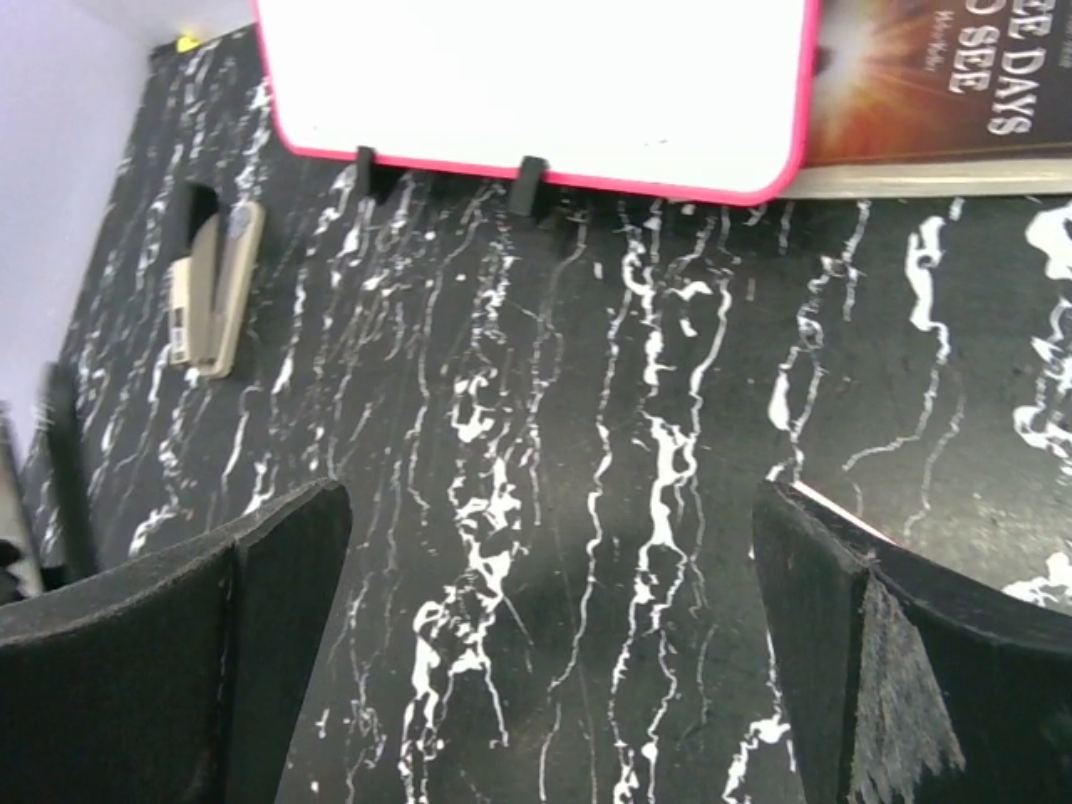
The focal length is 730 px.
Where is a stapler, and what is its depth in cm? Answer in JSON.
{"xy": [213, 267], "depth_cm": 56.7}
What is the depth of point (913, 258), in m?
0.32
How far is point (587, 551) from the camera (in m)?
0.37
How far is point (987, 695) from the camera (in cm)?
6.4
